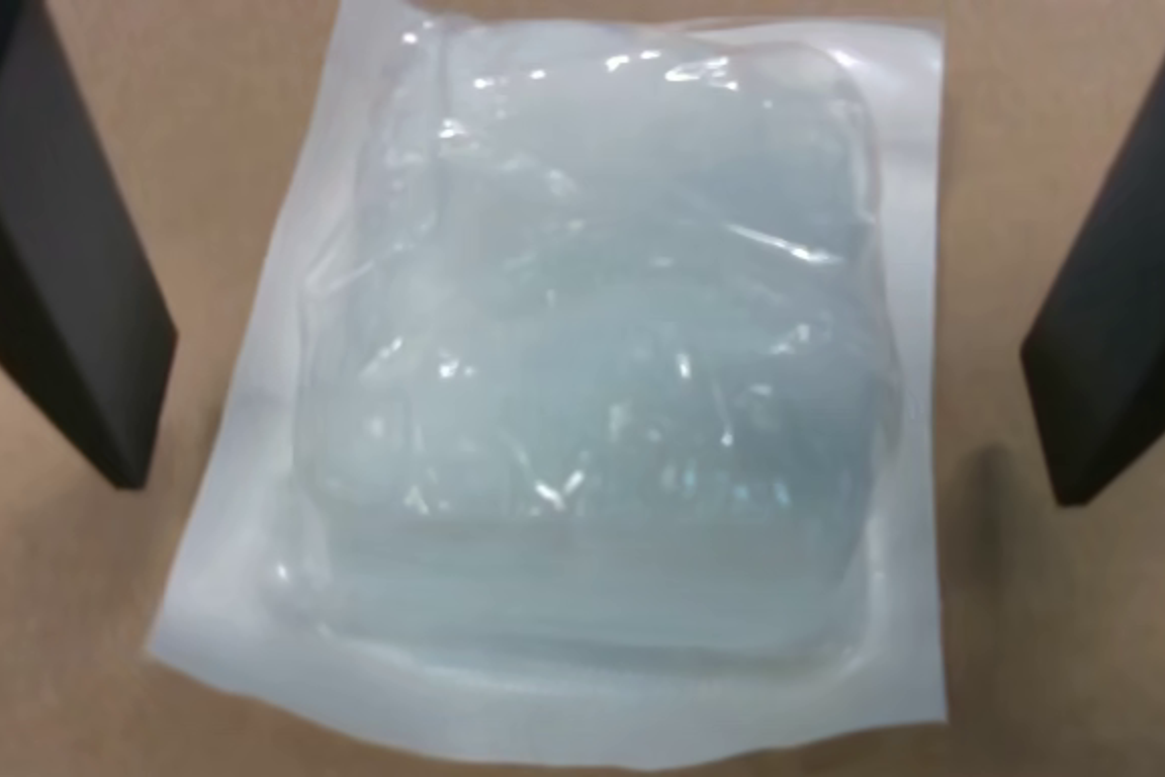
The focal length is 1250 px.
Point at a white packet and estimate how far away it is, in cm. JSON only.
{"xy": [290, 616], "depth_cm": 11.6}
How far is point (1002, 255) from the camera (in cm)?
13.9
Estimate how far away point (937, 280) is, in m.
0.14
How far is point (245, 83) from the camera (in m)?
0.15
